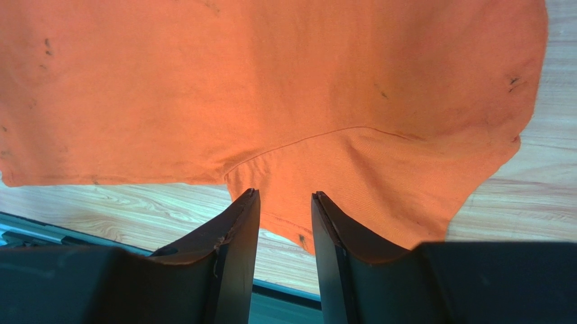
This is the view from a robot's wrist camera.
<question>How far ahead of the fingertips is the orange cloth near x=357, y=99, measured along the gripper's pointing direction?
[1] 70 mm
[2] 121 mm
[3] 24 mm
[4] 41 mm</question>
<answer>[1] 70 mm</answer>
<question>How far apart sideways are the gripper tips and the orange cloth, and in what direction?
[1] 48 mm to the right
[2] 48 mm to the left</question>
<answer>[1] 48 mm to the right</answer>
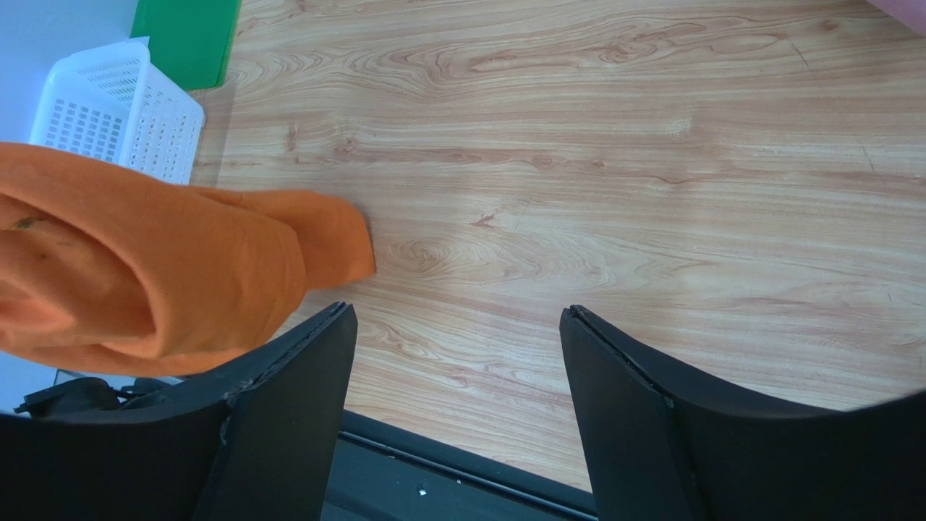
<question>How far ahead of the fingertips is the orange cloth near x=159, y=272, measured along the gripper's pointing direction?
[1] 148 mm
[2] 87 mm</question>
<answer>[2] 87 mm</answer>
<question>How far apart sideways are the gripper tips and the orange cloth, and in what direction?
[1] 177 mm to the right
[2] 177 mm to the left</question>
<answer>[2] 177 mm to the left</answer>
